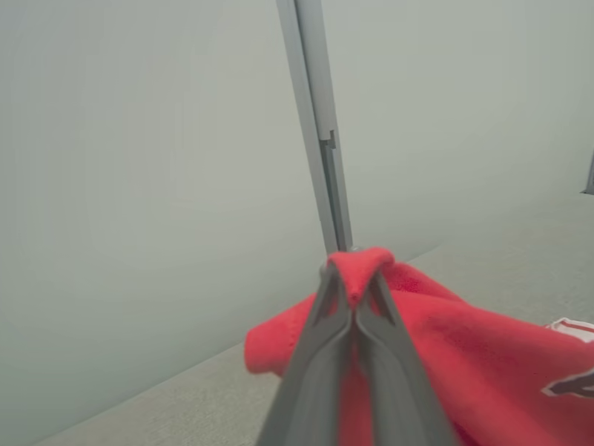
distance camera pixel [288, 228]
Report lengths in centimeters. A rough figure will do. 71 cm
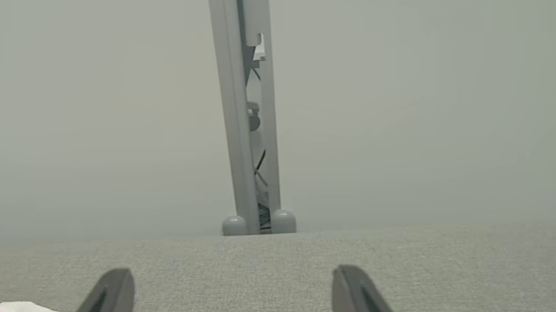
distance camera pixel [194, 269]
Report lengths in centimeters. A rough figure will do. 40 cm
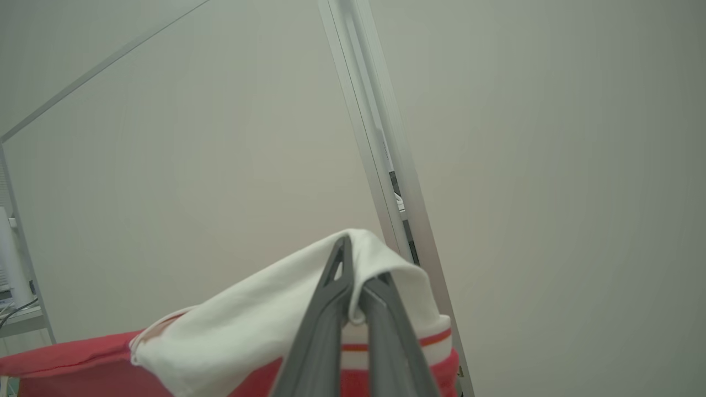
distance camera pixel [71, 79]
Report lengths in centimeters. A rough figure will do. 47 cm
